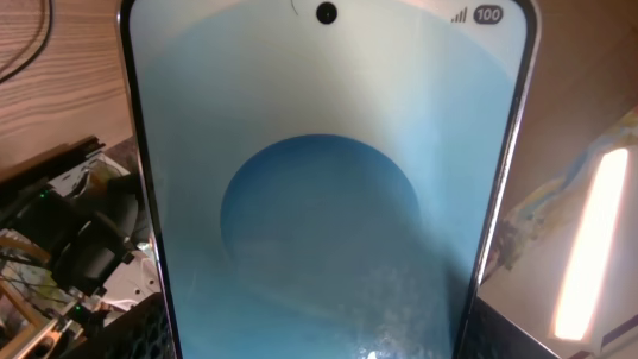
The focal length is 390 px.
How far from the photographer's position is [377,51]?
66mm

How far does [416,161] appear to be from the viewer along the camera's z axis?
0.240ft

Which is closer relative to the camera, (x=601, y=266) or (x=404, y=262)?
(x=404, y=262)

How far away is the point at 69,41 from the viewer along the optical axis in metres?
0.36

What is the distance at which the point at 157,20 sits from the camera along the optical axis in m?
0.06

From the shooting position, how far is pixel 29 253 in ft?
1.50

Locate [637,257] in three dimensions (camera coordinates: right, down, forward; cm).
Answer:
(199.7, 48.7, 240.2)

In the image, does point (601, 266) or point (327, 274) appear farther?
point (601, 266)

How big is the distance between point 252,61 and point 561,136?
96.3cm

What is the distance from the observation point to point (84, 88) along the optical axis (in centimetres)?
45.4

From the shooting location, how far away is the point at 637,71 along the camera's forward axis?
31.22 inches

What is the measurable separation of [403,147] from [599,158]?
3167 mm

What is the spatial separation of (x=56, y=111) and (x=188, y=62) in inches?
18.08

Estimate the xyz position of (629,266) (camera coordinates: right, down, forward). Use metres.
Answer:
(1.951, 0.549, 2.410)

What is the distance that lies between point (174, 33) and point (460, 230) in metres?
0.07

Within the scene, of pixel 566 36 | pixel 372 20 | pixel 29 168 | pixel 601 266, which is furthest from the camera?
pixel 601 266

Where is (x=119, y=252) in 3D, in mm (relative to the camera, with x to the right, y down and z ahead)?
(-238, 87, 456)

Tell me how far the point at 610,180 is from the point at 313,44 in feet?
9.45

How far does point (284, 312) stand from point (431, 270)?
3.4 centimetres

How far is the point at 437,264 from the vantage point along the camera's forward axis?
0.08 m

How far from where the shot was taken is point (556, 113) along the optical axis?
2.731ft

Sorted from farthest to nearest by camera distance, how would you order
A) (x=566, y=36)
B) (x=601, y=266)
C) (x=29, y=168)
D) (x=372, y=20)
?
1. (x=601, y=266)
2. (x=566, y=36)
3. (x=29, y=168)
4. (x=372, y=20)
